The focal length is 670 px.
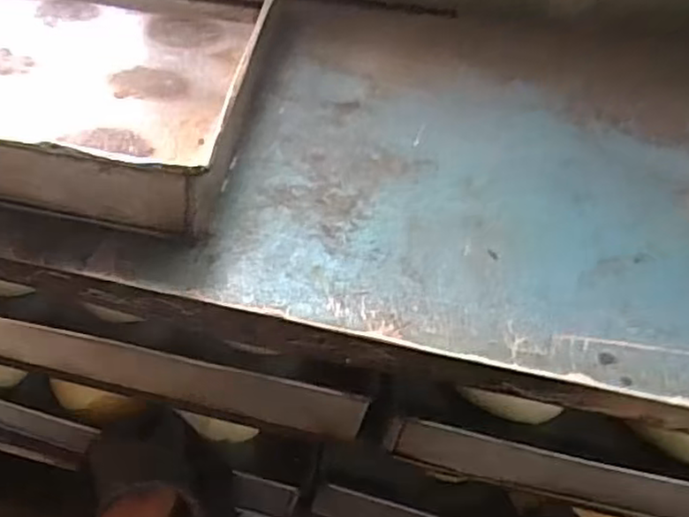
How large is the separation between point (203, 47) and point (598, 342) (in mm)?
451

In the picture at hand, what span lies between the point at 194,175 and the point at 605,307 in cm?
26.0

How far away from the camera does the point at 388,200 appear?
515mm

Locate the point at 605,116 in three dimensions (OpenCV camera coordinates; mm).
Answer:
(207, -116, 677)

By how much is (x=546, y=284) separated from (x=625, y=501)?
0.647 ft

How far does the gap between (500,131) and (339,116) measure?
0.431ft

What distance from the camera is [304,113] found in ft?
1.960

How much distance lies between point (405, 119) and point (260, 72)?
5.49 inches

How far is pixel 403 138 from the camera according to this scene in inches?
23.40

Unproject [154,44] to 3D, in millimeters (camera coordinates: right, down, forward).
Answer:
(-193, -210, 667)

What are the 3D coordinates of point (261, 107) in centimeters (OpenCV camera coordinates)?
(-7.7, -12.7, 59.7)

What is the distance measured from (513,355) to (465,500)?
33.2 centimetres

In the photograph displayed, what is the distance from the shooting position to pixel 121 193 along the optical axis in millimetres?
405

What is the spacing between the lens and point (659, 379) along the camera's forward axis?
1.375ft

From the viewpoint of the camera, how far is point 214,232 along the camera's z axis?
0.449m

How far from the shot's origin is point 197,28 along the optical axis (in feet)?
2.347

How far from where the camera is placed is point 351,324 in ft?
1.322

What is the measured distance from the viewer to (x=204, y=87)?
0.597m
